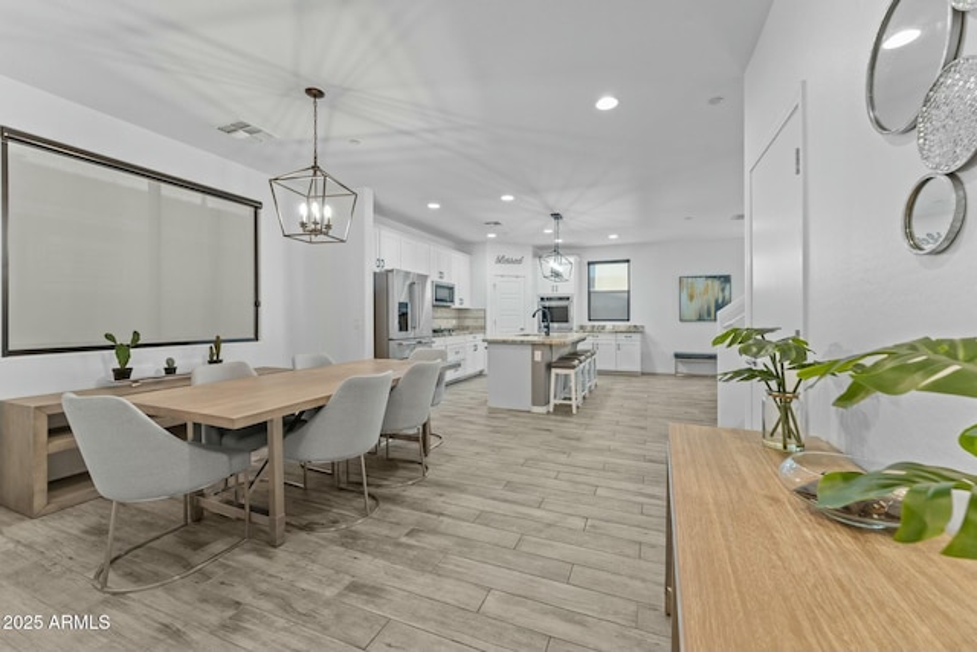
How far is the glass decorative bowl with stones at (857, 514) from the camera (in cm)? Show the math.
Edge pixels: (787, 456), (898, 526)
True size ≈ 31.6 cm
Size in pixels = sqrt((898 - 787)^2 + (526 - 456)^2) = 131 px
Focal length ≈ 420 px
Depth = focal length * true size / size in pixels = 420 * 31.6 / 131 = 101.3 cm
